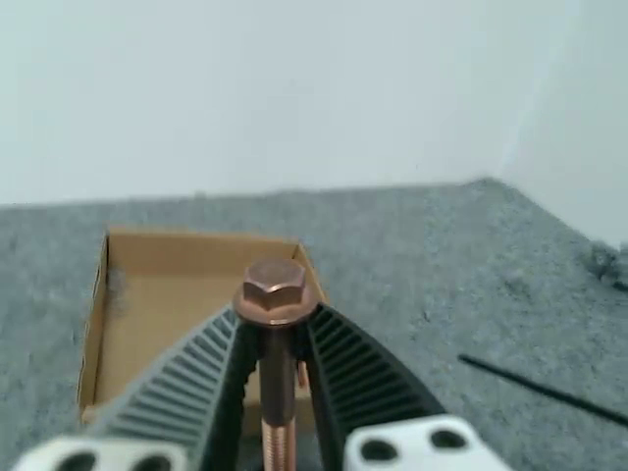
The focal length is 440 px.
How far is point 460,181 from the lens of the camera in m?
0.709

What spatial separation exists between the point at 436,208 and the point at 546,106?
0.848 feet

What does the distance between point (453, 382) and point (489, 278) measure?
16.7 cm

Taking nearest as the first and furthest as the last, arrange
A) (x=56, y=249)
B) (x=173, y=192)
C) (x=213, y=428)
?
(x=213, y=428) < (x=56, y=249) < (x=173, y=192)

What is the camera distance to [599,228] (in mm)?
630

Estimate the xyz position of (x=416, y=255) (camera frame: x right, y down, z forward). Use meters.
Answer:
(0.116, 0.018, 0.492)

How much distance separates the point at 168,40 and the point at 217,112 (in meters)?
0.084

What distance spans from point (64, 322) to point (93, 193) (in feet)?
0.678

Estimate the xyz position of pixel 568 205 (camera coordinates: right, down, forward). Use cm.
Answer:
(38.2, -5.1, 66.5)

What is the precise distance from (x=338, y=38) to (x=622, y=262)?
1.396ft

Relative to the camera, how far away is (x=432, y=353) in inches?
14.89

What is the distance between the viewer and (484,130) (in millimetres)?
662

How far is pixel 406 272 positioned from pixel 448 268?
2.13 inches

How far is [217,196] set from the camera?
0.516m

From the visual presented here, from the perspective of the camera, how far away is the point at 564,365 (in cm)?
39.8

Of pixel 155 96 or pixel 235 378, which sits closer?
pixel 235 378

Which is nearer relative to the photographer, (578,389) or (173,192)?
(578,389)

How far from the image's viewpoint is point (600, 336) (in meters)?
0.443

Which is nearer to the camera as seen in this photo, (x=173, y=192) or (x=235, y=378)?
(x=235, y=378)

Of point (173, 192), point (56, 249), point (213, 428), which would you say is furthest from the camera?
point (173, 192)

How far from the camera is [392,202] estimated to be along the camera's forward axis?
22.66 inches

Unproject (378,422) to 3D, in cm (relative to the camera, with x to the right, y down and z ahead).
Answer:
(1.2, 3.3, 8.1)

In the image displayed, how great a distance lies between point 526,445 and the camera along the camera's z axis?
0.316 metres
